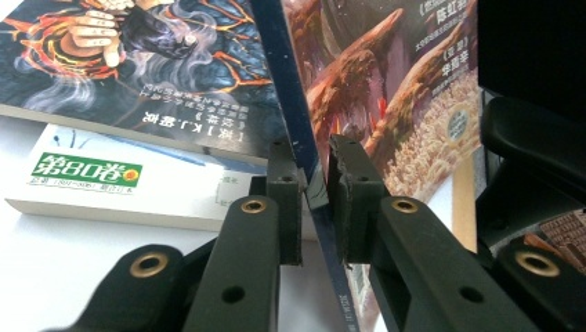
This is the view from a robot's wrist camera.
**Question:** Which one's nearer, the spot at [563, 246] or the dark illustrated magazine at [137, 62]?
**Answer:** The dark illustrated magazine at [137, 62]

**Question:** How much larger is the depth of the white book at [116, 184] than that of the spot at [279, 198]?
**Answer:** ~6.9cm

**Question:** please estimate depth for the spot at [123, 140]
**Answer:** ~16.6cm

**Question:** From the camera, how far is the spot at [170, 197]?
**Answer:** ~15.6cm

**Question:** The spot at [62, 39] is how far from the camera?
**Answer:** ~18.2cm

